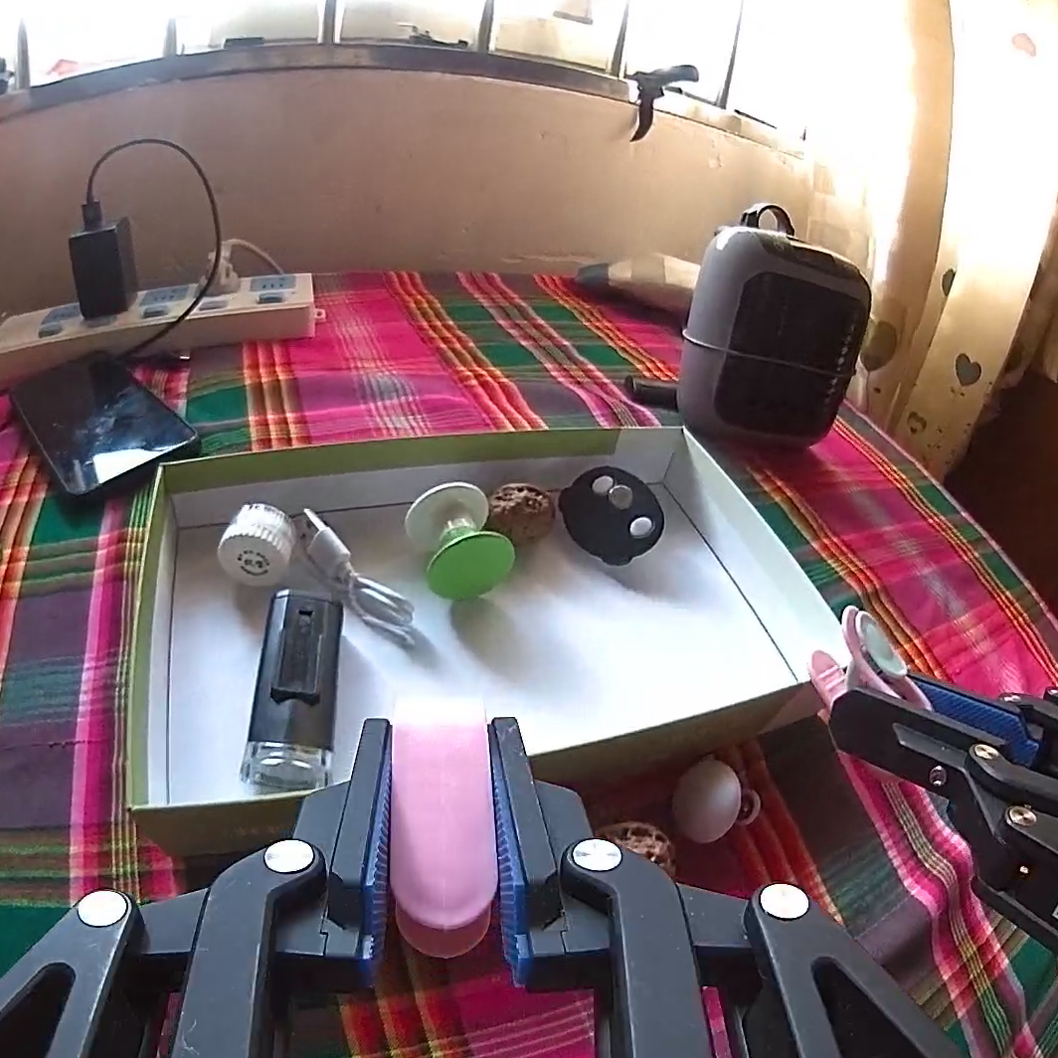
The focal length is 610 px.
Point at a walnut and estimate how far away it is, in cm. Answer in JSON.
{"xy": [519, 507], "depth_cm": 24.0}
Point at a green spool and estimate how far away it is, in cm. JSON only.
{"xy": [462, 542], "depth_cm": 21.1}
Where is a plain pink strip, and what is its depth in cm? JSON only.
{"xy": [439, 800], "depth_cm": 9.7}
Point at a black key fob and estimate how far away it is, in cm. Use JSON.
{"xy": [613, 515], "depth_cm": 24.8}
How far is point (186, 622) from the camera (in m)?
0.213
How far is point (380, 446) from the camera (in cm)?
24.4
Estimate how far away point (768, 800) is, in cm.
18.2
